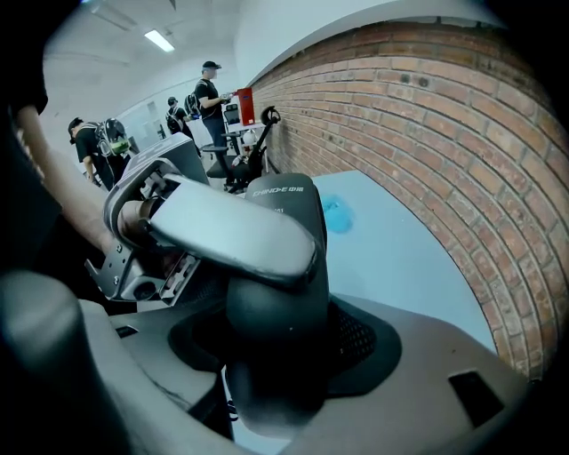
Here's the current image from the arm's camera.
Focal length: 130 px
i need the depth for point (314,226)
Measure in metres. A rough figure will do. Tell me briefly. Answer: From where the picture was taken, point (314,226) is about 0.09 metres away.
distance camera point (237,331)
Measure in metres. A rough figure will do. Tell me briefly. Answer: The z-distance from the camera to point (237,331) is 0.07 metres.
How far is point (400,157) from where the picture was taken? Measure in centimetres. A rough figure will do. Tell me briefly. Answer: From the viewpoint of this photo, point (400,157) is 37 centimetres away.
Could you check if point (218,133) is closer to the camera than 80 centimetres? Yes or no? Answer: no
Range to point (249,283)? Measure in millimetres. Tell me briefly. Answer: Point (249,283) lies at roughly 72 millimetres from the camera.
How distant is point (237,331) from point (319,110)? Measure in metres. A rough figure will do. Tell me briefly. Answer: Point (319,110) and point (237,331) are 1.05 metres apart.
